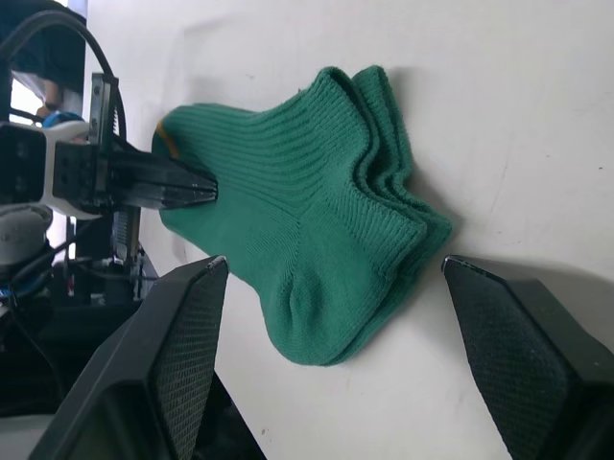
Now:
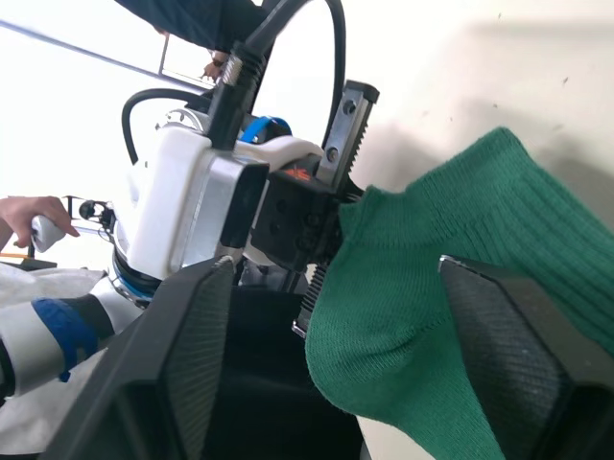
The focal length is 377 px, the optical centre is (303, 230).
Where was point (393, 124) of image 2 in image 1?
[163, 99]
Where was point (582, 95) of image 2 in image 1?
[221, 42]
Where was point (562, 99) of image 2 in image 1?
[217, 47]
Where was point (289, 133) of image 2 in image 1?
[76, 118]
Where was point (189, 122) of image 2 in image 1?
out of view
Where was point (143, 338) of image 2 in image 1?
on the gripper
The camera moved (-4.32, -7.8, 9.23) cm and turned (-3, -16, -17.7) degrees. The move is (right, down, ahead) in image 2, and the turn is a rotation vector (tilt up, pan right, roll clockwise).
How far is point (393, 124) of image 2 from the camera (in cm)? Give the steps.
In image 1: (163, 99)
Lens distortion: small
Without the rotation = (163, 99) rotated by (3, 16, 17.7) degrees = (318, 63)
Shift in x = 318 - 393 = -75 px
Pixels from centre = 318 - 303 = 15 px
Depth = (focal length × move right - pixels from centre × move ahead) / shift = (377 × (-4.32) - 15 × 9.23) / (-75) = (-1628.64 - 138.45) / (-75) = -1767.09 / (-75) = 23.6 cm
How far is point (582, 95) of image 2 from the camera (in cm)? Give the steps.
In image 1: (221, 42)
Lens distortion: too large to triangulate
Depth by eye ≈ 12.3 cm
